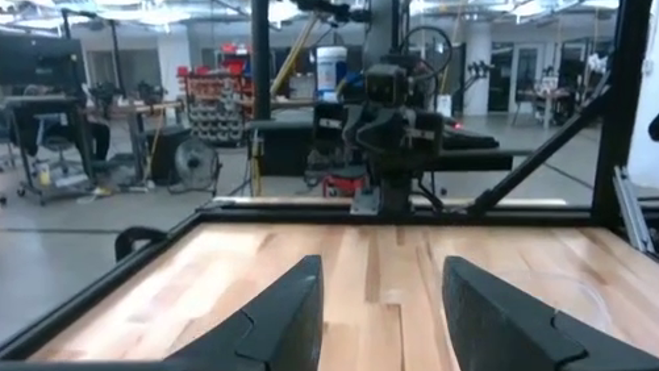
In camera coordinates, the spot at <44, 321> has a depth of 44.1 centimeters.
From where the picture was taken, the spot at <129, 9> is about 408.0 centimeters away.
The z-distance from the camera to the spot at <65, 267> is 231.1 centimeters.
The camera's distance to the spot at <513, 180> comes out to 67.8 centimeters.
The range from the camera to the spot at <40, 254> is 246.3 centimeters.
